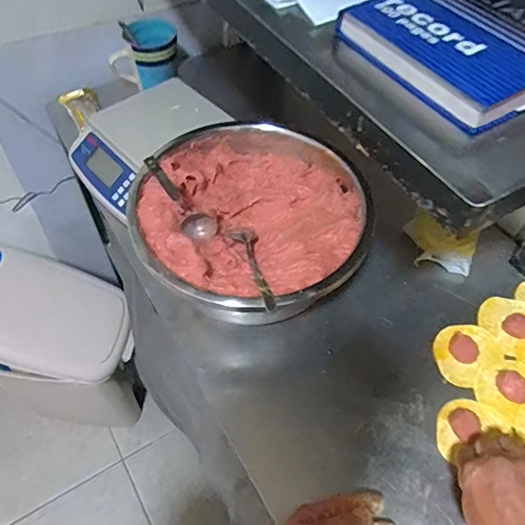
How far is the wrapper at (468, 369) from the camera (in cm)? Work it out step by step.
Opposite edges: (442, 376), (491, 333)
Real span ≈ 8.2 cm
Span in pixels = √((491 - 442)² + (376 - 333)²) = 65 px
Focal length ≈ 470 px
Distance from the camera = focal length × real span / span in pixels = 470 × 8.2 / 65 = 59.3 cm
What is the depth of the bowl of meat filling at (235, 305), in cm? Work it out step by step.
Opposite edges: (126, 221), (375, 221)
Real span ≈ 31.3 cm
Span in pixels = 375 - 126 = 249 px
Distance from the camera = focal length × real span / span in pixels = 470 × 31.3 / 249 = 59.1 cm
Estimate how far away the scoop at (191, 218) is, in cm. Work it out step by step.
Opposite edges: (144, 161), (216, 235)
Real span ≈ 11.5 cm
Span in pixels = √((216 - 144)² + (235 - 161)²) = 103 px
Distance from the camera = focal length × real span / span in pixels = 470 × 11.5 / 103 = 52.5 cm
